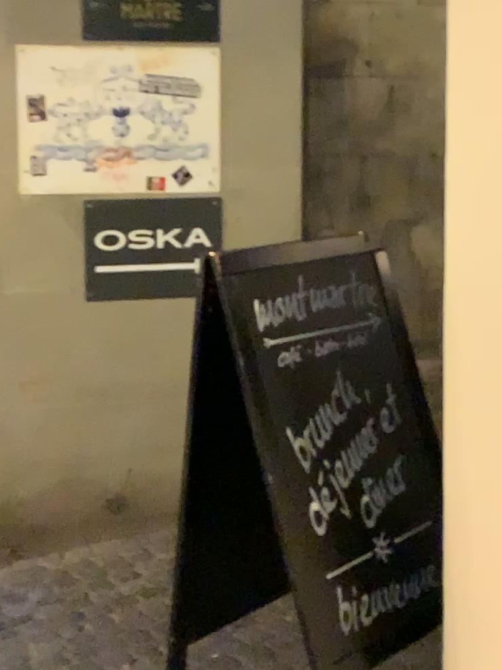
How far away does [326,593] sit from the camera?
8.15 feet

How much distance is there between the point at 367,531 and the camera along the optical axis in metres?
2.66

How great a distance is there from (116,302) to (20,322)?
1.27 feet

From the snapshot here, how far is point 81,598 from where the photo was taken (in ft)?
12.2

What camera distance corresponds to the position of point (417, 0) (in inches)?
177

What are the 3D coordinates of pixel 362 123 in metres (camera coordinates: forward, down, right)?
(4.50, -0.89, 0.47)

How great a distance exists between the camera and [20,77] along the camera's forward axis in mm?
3949

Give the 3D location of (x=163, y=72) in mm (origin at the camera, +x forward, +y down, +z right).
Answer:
(4117, -1023, -340)

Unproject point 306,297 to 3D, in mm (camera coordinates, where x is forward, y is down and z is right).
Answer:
(2650, -94, 133)

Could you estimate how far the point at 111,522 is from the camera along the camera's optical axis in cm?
437

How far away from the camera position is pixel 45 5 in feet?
12.9

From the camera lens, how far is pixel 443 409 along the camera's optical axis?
8.02 feet

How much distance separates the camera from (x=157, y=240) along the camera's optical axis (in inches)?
166
